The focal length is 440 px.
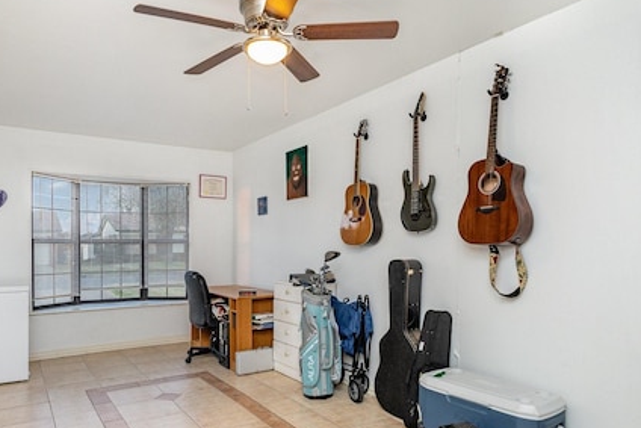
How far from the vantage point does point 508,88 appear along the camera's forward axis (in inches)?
113

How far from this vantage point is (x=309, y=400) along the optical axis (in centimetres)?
349

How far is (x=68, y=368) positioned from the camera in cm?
421

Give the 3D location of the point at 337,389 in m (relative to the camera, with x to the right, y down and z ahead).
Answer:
(0.14, 1.55, 3.75)

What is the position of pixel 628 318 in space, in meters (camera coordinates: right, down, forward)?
(1.52, 0.53, 2.29)

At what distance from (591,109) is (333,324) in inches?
88.8

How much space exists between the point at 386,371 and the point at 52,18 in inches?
125

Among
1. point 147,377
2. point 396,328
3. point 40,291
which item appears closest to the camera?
point 396,328

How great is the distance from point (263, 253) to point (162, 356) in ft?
5.50

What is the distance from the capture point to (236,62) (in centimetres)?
317

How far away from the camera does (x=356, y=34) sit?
2209 mm

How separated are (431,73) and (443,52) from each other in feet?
0.75

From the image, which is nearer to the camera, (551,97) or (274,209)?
(551,97)

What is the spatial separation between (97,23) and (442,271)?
2.73 meters

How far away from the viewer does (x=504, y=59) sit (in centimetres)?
291

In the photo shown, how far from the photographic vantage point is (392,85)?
145 inches

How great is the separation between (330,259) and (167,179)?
2.83 m

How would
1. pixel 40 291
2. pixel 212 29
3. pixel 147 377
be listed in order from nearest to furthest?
pixel 212 29
pixel 147 377
pixel 40 291

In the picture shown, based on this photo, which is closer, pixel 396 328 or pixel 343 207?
pixel 396 328

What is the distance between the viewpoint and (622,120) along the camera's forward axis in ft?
7.86

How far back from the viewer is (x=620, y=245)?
235 cm

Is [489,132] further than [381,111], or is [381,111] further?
[381,111]

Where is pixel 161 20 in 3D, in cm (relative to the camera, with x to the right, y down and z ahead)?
(-92, -109, 252)
